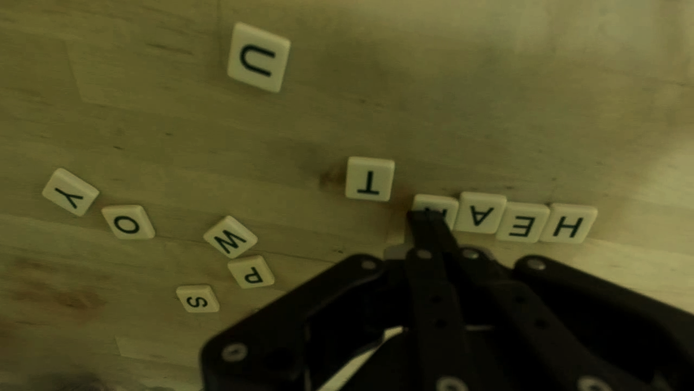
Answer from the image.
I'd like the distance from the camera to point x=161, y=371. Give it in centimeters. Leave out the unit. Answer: 27.6
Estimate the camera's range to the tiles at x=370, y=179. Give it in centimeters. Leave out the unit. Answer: 16.3
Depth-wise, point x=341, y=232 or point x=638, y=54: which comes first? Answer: point x=638, y=54
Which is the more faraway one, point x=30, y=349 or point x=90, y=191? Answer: point x=30, y=349
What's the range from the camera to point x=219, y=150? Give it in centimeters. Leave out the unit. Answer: 16.3
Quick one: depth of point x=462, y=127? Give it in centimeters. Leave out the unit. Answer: 14.9
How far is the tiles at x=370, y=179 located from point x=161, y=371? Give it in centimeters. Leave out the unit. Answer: 22.0
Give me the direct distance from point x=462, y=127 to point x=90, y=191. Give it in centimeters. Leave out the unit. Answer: 16.2
